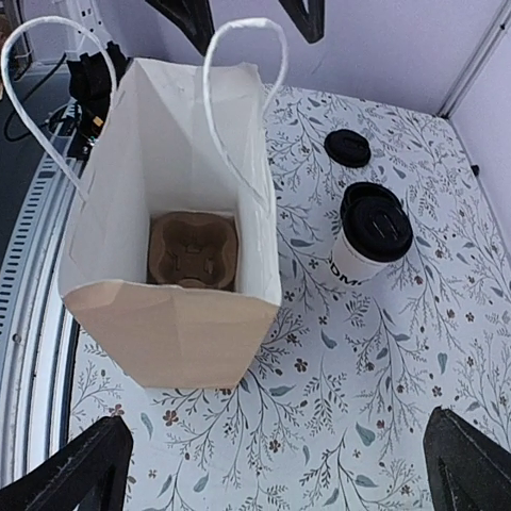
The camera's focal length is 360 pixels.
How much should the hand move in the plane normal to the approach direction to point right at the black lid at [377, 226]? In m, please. right: 0.122 m, down: 0.056 m
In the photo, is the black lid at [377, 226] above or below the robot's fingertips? above
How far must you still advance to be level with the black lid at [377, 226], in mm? 315 mm
